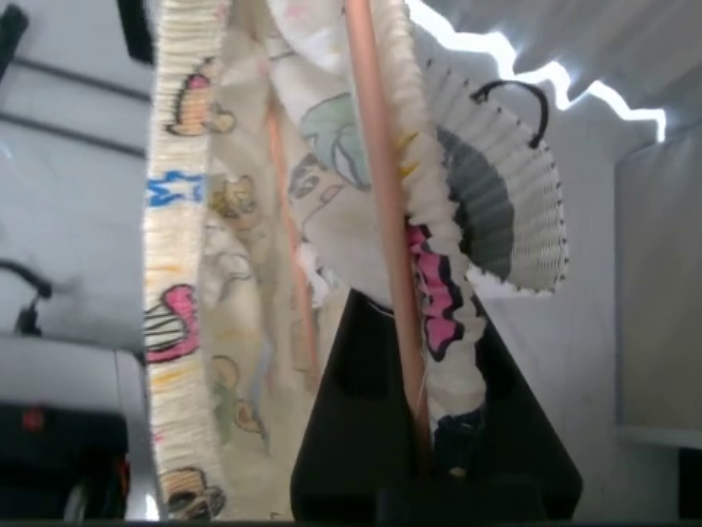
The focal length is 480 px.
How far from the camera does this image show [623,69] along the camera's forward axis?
1.324m

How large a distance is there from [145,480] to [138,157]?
70.9 centimetres

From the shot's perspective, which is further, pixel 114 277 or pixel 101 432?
pixel 114 277

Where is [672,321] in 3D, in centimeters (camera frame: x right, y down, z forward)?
(81.1, 14.6, 115.2)

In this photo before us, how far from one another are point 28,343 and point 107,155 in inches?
19.86

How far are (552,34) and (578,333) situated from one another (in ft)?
2.698

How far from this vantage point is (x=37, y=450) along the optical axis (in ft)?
2.408

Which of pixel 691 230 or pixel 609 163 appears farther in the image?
pixel 609 163

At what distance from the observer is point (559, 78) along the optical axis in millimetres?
1392

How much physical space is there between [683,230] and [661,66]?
1.554 feet

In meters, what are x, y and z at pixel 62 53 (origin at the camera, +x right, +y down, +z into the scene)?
(-0.679, -0.495, 1.118)

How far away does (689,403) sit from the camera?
106.3cm

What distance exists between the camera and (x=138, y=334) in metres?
1.029

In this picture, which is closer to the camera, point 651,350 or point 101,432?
point 101,432

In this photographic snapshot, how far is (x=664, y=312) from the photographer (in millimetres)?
1178

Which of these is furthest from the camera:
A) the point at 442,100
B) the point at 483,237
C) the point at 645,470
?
the point at 645,470

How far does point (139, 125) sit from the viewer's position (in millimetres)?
1121

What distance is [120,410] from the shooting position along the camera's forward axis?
76.3cm

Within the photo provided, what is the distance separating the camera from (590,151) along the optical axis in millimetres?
1399

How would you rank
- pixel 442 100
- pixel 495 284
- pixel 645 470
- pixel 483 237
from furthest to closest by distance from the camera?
pixel 645 470, pixel 483 237, pixel 442 100, pixel 495 284

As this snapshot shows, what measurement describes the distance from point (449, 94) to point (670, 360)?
866 millimetres

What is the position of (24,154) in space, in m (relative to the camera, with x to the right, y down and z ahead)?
(-0.723, -0.242, 1.054)

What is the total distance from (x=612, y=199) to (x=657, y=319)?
1.290ft
